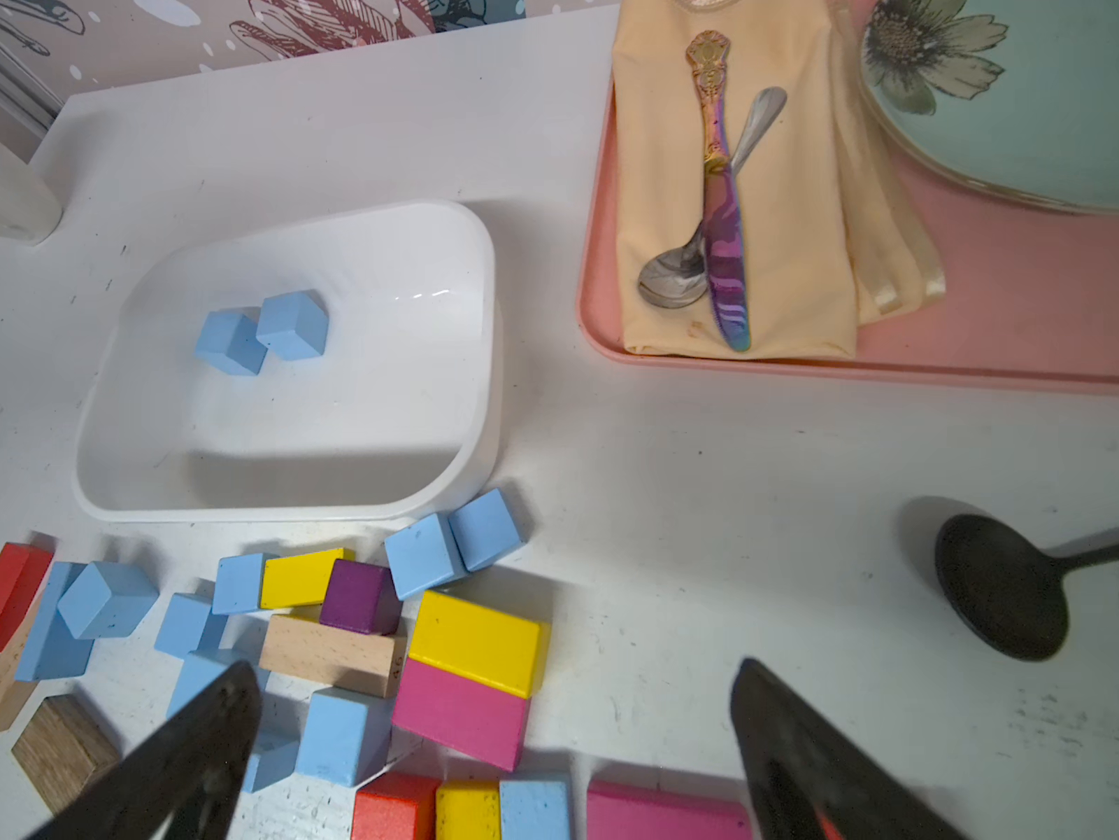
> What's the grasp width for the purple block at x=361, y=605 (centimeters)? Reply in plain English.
From the image, the width of the purple block at x=361, y=605 is estimated at 3.8 cm.
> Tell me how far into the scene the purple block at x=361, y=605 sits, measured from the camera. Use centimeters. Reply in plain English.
The purple block at x=361, y=605 lies at roughly 22.6 cm from the camera.
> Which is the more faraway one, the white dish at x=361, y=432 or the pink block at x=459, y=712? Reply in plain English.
In this photo, of the white dish at x=361, y=432 and the pink block at x=459, y=712, the more distant one is the white dish.
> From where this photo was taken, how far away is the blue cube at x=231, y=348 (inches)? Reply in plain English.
Seen from the camera, the blue cube at x=231, y=348 lies at a depth of 12.2 in.
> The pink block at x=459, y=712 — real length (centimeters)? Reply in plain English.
The length of the pink block at x=459, y=712 is about 6.0 cm.
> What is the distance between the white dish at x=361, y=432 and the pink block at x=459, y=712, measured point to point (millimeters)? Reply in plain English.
Straight-line distance, the white dish at x=361, y=432 to the pink block at x=459, y=712: 155 mm.
